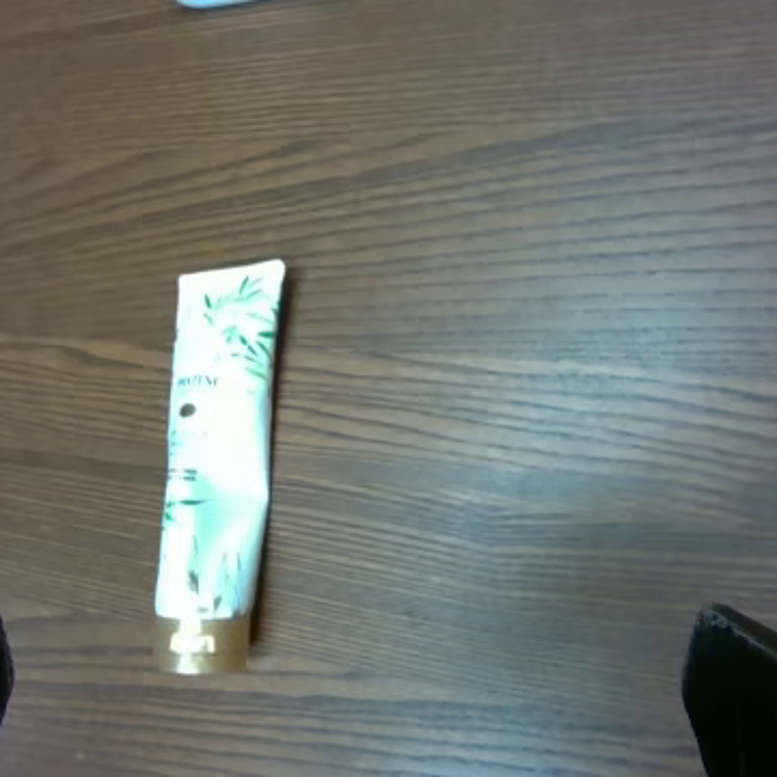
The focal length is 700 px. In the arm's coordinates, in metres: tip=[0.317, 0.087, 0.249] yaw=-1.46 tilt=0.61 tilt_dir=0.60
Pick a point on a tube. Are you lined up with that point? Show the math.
Tube: at (227, 298)
Where the gripper would land if lowered straight down: (512, 508)
Gap right in the picture ≈ -0.146 m
Gap up in the picture ≈ 0.110 m
Picture right, in the arm's axes = (cos(yaw), sin(yaw)) = (cos(-1.46), sin(-1.46)) = (0.111, -0.994)
Picture up, in the arm's axes = (-sin(yaw), cos(yaw)) = (0.994, 0.111)
Move = gap right · picture right + gap up · picture up = -0.146 · (0.111, -0.994) + 0.110 · (0.994, 0.111) = (0.093, 0.157) m
New position = tip + move = (0.317, 0.087) + (0.093, 0.157) = (0.410, 0.244) m
Distance to move = √(0.093² + 0.157²) = 0.182 m
Lined up (within 0.02 m)? 0.182 ≥ 0.02, so no
